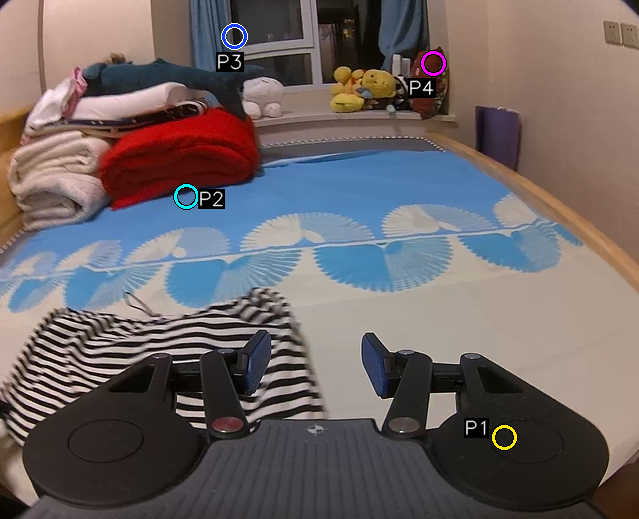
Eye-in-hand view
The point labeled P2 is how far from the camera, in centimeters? 91.5
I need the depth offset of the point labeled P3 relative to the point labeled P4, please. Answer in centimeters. 52.9
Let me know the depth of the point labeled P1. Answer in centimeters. 4.6
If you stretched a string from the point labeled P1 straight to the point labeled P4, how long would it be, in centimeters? 159.9
